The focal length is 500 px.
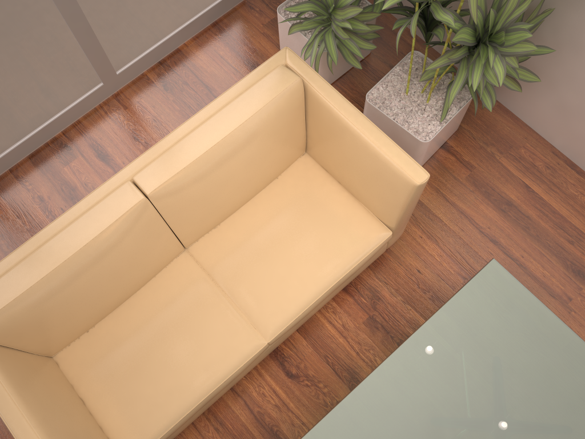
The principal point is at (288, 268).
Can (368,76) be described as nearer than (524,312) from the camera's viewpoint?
No

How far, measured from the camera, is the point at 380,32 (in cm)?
315

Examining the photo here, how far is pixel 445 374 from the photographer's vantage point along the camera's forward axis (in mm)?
1957

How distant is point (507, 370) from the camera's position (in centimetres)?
195

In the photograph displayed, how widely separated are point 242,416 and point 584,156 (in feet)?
7.49

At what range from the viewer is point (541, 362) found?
1956 mm

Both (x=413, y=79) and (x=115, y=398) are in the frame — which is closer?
(x=115, y=398)

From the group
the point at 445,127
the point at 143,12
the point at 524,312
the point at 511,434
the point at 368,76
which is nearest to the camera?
the point at 511,434

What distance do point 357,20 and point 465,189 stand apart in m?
1.07

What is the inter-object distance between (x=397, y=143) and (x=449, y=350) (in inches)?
48.9

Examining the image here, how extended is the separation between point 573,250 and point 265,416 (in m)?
1.83

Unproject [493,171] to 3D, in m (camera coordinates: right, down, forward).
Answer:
(1.15, -0.54, 2.83)

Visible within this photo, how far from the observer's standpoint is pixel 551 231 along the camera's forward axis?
2707 mm

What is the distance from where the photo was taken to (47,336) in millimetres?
2062

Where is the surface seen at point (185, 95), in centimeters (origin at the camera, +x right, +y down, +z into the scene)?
(-62, -105, 307)

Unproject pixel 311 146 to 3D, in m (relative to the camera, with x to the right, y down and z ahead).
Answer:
(0.11, -0.58, 2.41)

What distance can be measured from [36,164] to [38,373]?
1.48 m

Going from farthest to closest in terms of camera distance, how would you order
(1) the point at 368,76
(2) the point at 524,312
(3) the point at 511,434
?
1. (1) the point at 368,76
2. (2) the point at 524,312
3. (3) the point at 511,434

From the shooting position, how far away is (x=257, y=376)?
99.9 inches

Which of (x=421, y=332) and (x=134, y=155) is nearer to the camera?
(x=421, y=332)

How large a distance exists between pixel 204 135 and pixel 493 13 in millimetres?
1133

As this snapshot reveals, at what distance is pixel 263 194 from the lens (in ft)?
7.86

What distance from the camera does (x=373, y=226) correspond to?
7.60ft
